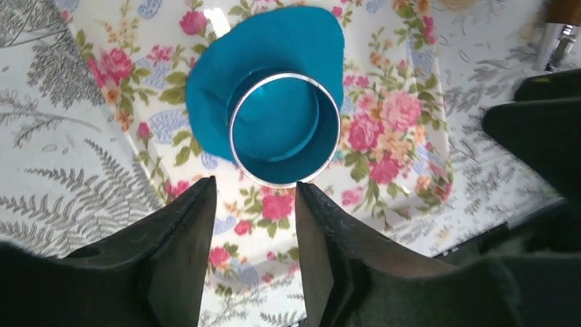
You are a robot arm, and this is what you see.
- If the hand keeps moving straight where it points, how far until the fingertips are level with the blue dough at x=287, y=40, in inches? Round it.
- About 5 in.
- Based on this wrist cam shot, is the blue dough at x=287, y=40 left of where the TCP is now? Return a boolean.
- False
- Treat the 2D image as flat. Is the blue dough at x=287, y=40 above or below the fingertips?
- Above.
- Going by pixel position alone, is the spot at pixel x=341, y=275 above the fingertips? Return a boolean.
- False.
